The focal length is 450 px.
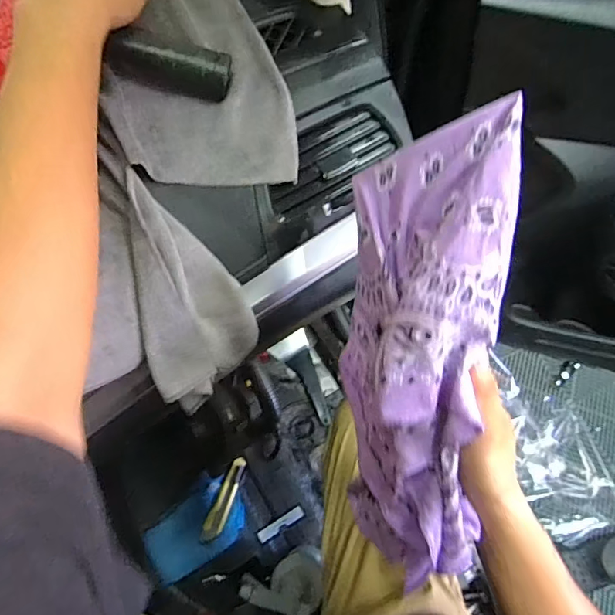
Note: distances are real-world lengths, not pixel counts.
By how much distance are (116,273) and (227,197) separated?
0.336 feet

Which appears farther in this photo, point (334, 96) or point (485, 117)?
point (334, 96)

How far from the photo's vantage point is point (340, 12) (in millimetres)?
414

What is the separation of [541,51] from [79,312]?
0.48 meters

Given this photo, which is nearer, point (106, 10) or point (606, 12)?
point (106, 10)

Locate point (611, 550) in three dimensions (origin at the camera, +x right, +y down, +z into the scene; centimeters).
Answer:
(79.4, 63.4, 118.7)

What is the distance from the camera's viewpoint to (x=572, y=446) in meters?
1.21

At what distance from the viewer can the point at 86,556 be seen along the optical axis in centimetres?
19.2

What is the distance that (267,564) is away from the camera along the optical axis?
86.8 centimetres

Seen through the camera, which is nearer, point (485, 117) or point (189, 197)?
point (485, 117)

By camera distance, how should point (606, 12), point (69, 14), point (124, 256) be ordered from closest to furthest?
point (69, 14) → point (124, 256) → point (606, 12)

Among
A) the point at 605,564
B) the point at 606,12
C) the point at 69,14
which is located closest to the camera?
the point at 69,14

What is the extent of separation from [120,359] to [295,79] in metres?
0.27

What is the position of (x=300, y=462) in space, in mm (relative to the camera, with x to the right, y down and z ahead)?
(-14, 320, 939)

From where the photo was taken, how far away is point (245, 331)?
0.41 meters

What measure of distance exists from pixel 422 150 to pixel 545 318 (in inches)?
29.22

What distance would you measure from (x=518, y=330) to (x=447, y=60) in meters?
0.56

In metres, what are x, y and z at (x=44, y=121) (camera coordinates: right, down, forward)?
(-0.144, -0.102, 0.249)

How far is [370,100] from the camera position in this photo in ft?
1.30

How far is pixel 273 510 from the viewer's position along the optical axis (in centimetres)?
90.1

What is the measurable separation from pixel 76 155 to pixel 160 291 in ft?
0.36

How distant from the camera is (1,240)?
0.22 meters

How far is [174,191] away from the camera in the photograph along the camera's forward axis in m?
0.34
